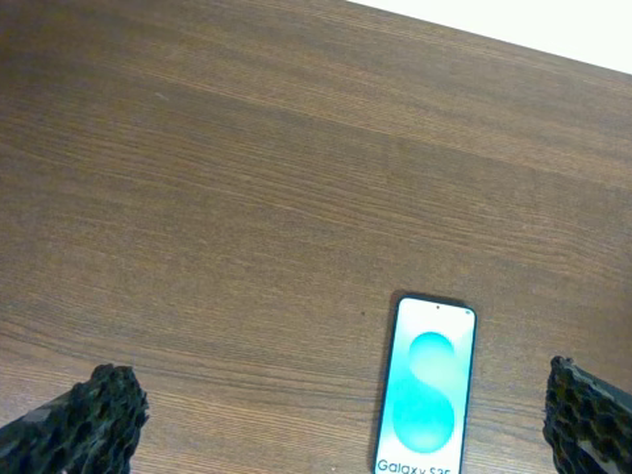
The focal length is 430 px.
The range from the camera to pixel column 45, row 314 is 38cm.
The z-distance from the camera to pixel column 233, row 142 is 42cm.
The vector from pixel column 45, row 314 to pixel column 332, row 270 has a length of 25cm.
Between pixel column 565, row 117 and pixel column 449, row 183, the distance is 16cm.
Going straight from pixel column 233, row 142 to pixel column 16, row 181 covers 20cm.
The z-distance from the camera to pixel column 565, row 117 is 45cm.
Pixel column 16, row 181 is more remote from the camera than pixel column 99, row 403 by 32cm.
